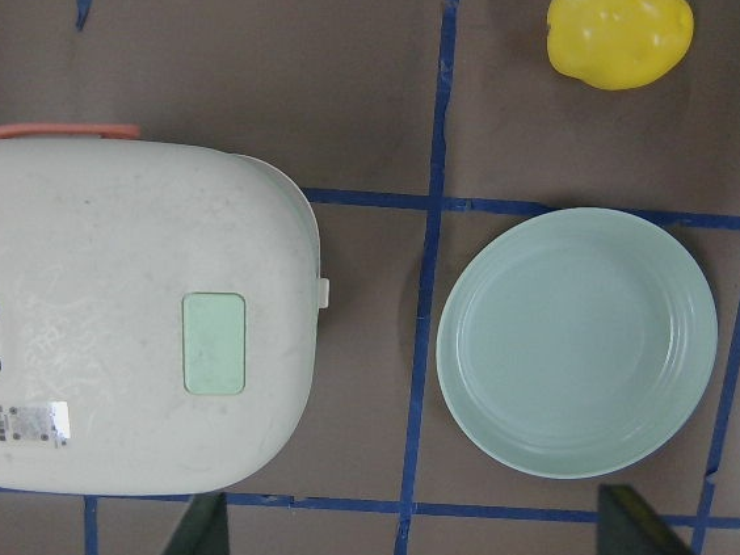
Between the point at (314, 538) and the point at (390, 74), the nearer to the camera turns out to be the point at (390, 74).
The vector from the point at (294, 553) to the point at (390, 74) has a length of 37.5 cm.
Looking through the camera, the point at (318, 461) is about 47.4 cm away.
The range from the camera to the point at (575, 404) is 46.2 cm.
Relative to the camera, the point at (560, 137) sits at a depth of 43.1 cm.
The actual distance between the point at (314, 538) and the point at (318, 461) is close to 6.7 cm.
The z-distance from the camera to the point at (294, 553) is 48.8 cm.
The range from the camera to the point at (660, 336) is 45.1 cm.
